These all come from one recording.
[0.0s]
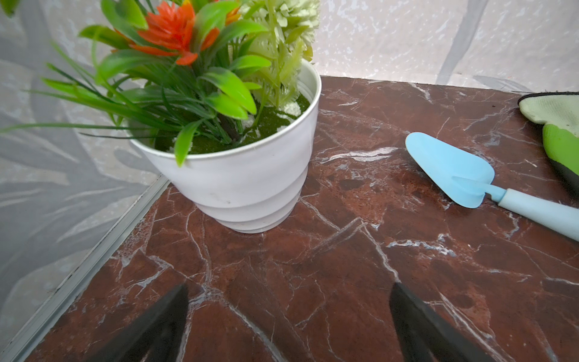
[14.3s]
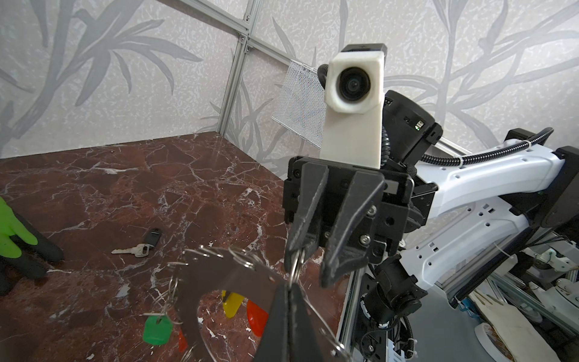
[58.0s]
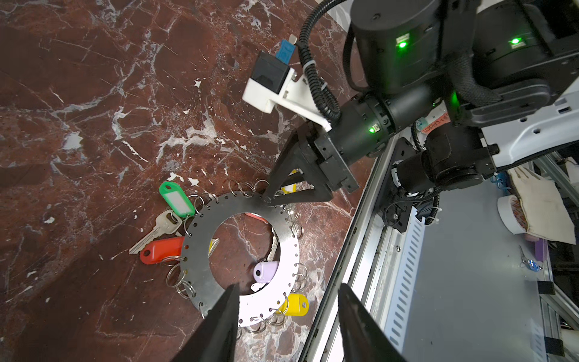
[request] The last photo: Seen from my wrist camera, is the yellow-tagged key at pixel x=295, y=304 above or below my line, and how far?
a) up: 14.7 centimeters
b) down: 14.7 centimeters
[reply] b
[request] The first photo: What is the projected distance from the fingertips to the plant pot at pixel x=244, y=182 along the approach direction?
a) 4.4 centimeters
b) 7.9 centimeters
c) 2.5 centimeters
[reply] a
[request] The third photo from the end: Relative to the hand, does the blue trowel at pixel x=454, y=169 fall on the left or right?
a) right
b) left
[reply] a
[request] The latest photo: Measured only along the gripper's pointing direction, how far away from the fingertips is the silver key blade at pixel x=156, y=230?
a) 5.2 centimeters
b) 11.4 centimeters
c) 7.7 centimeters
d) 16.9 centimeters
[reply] b
